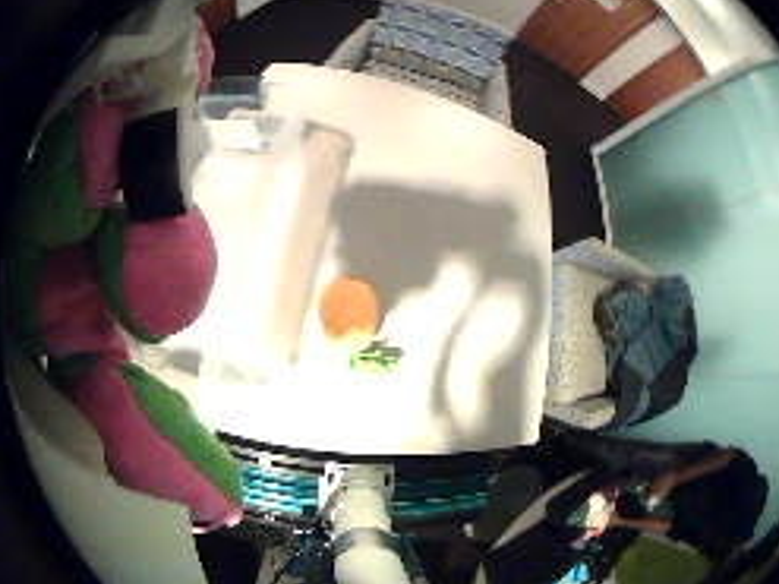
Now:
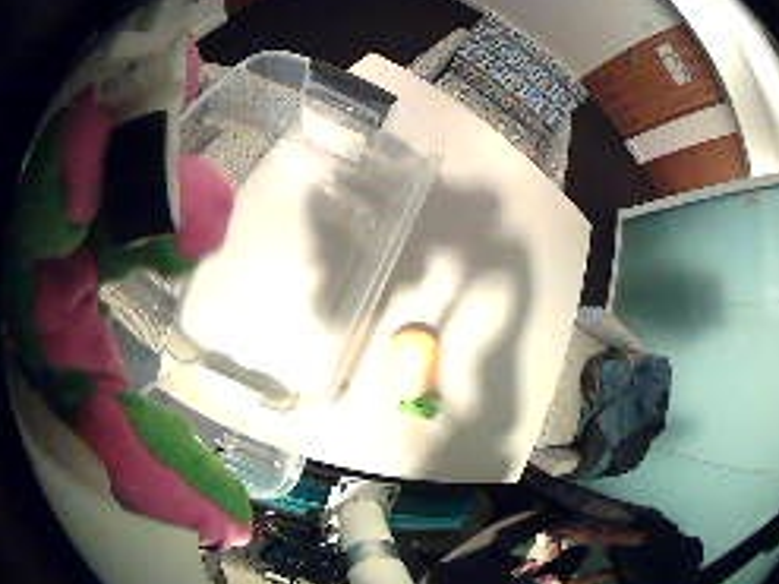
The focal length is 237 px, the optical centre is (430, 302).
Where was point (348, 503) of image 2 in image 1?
[338, 494]
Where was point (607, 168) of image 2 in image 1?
[568, 111]
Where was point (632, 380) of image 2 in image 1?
[650, 308]
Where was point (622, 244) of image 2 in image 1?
[604, 177]
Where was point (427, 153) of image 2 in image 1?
[292, 104]
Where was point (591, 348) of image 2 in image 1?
[597, 286]
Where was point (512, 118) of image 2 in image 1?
[444, 82]
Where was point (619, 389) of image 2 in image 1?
[639, 321]
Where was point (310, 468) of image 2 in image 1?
[292, 461]
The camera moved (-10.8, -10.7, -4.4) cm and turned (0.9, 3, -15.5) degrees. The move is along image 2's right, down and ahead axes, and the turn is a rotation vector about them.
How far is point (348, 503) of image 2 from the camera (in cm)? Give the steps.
Same point in image 1: (338, 494)
Lens distortion: too large to triangulate
Depth by eye ≈ 36.7 cm
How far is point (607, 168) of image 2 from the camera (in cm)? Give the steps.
Same point in image 1: (568, 111)
Lens distortion: too large to triangulate
Depth by eye ≈ 247.1 cm
